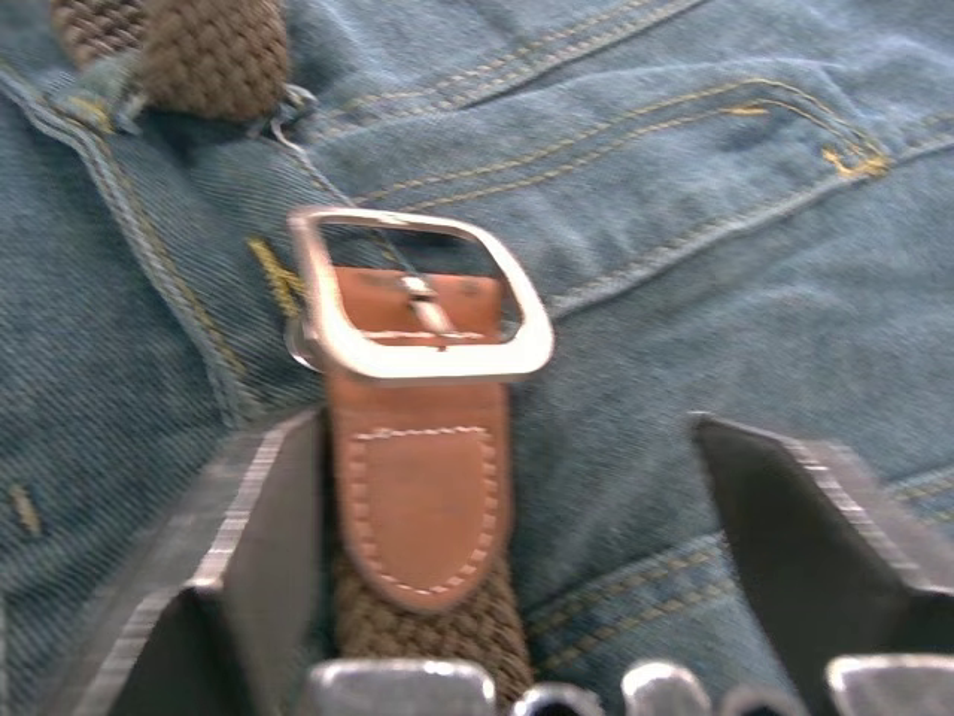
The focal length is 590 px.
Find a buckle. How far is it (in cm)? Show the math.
Position in the image: (509, 361)
Edges: (306, 296), (537, 296)
Size in pixels = 537 - 306 = 231 px
Real size ≈ 4.4 cm
Depth = focal length * real size / size in pixels = 590 * 4.4 / 231 = 11.2 cm
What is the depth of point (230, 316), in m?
0.113
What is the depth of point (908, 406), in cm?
13.1
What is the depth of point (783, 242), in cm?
14.1
